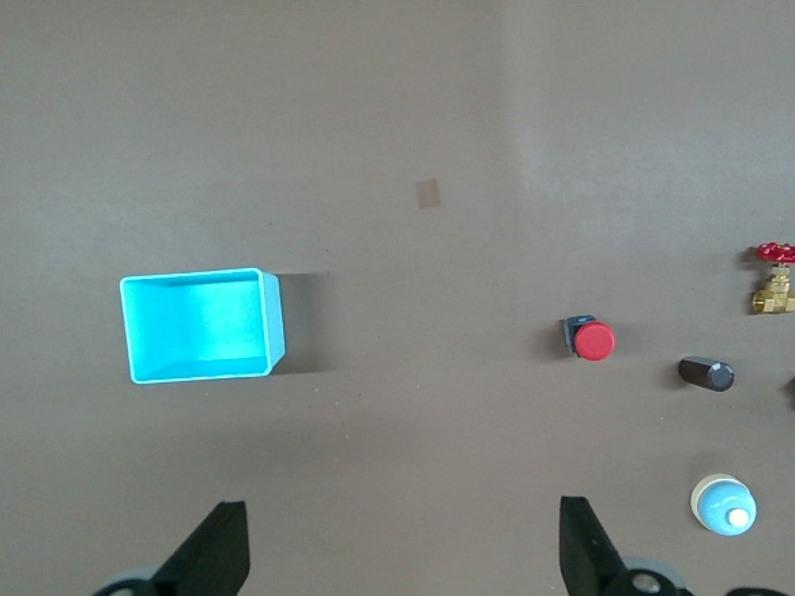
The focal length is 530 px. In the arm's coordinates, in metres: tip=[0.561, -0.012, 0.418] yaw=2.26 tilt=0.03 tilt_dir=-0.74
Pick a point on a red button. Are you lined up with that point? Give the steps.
Red button: at (594, 339)
Where the gripper would land: (444, 332)
Offset right in the image ≈ 0.147 m
Offset up in the image ≈ 0.001 m
Image right, in the arm's axes = (cos(yaw), sin(yaw)) = (cos(2.26), sin(2.26)) = (-0.636, 0.772)
Image up, in the arm's axes = (-sin(yaw), cos(yaw)) = (-0.772, -0.636)
Move = offset right × image right + offset up × image up = 0.147 × (-0.636, 0.772) + 0.001 × (-0.772, -0.636) = (-0.094, 0.113) m
Target = tip + move = (0.561, -0.012) + (-0.094, 0.113) = (0.467, 0.101) m
Length of the move = √((-0.094)² + 0.113²) = 0.147 m
Lined up (within 0.02 m)? 0.147 ≥ 0.02, so no
